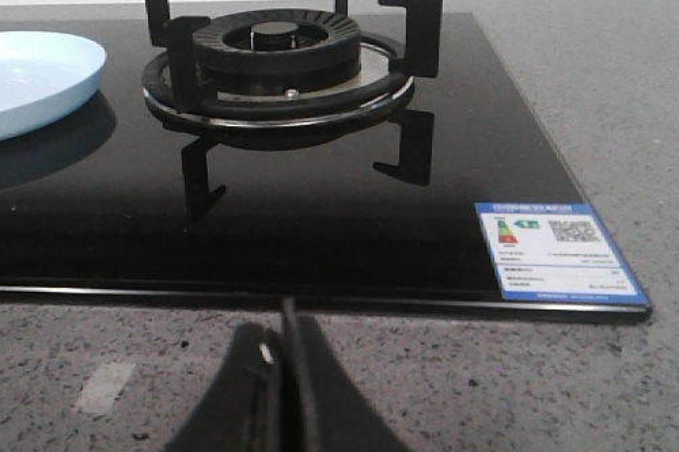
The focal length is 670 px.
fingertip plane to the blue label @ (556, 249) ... 5.2 inches.
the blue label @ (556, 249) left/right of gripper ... Right.
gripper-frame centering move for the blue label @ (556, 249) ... Right: 4.1 inches and down: 1.5 inches.
